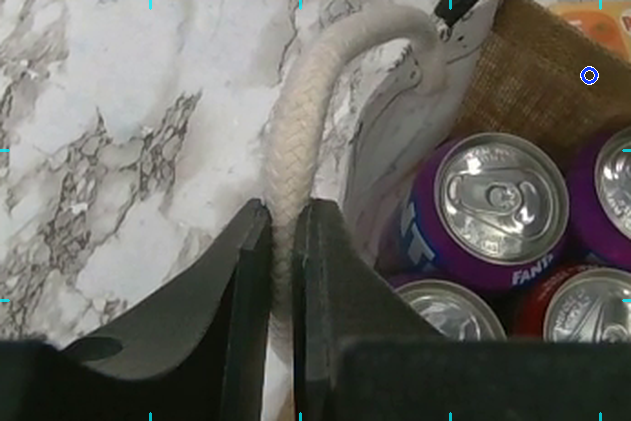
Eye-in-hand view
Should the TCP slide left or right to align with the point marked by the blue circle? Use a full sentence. In the photo, the point marked by the blue circle is found to the right of the gripper.
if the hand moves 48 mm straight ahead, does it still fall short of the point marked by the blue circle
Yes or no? Yes.
